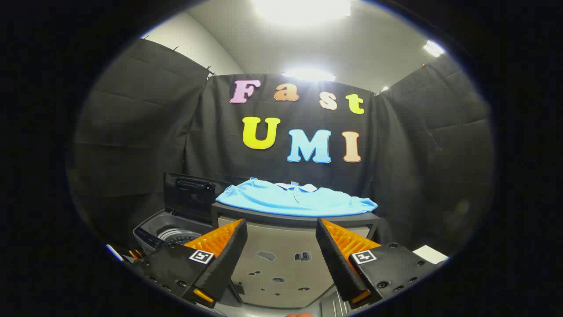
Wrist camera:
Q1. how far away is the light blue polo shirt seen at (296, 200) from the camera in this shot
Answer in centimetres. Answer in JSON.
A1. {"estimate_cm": 35.9}

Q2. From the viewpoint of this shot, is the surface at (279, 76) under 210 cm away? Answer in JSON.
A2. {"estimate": true}

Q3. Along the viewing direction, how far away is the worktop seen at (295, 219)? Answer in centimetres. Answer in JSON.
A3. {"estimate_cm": 26.9}

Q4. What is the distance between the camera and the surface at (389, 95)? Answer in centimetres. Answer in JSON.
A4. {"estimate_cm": 103.1}

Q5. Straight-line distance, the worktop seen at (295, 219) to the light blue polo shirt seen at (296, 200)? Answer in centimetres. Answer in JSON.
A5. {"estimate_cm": 9.2}

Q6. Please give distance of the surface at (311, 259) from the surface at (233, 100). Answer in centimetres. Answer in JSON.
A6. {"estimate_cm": 140.5}

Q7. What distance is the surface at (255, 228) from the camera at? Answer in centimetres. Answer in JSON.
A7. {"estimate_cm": 27.3}

